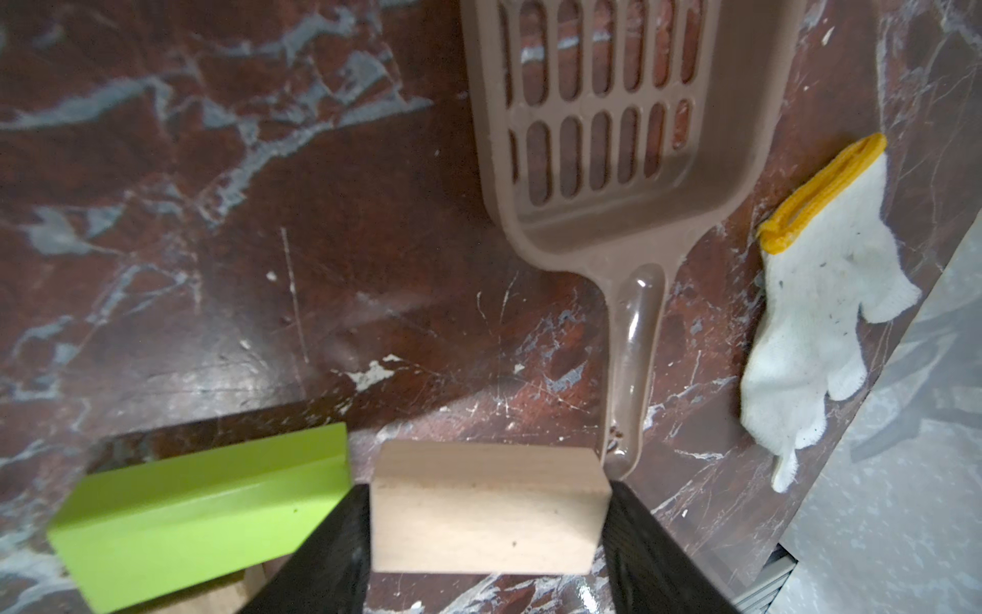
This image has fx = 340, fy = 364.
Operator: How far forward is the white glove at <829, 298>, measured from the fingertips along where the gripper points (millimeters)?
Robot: Around 98 millimeters.
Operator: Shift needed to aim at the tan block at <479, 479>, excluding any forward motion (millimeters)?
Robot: Left 2 millimeters / up 14 millimeters.
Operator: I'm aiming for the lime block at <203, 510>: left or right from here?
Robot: Left.
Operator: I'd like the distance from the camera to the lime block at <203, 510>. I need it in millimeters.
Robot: Around 84 millimeters.
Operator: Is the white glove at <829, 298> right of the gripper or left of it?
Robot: Right.
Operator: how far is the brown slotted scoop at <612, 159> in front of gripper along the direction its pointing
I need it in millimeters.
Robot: Around 53 millimeters.
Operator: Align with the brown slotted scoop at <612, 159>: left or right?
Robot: Right.
